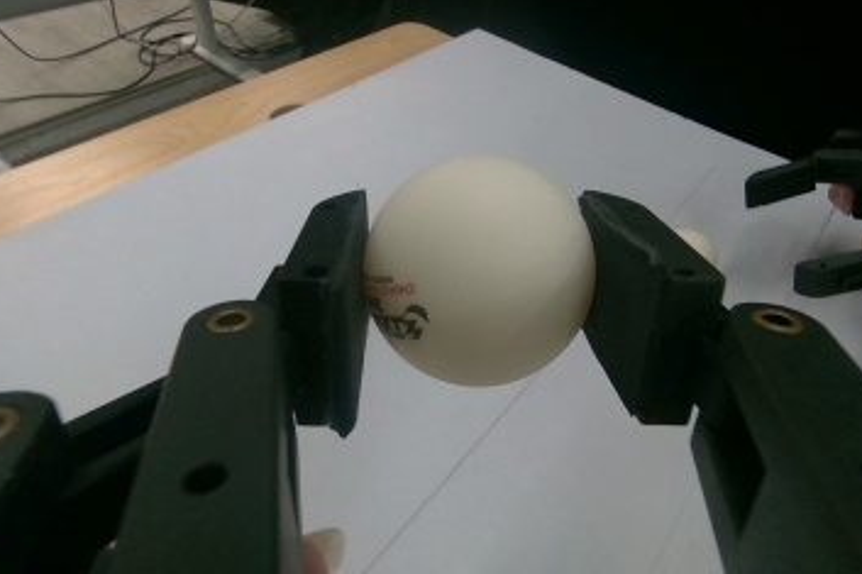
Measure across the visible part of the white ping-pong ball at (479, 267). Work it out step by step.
Physical size ≈ 4.5 cm
Edge pixels: (479, 157), (479, 384)
Apparent size = 384 − 157 = 227 px
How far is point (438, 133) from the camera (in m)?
0.452
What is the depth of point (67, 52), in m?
1.804
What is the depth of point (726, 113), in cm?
96.7
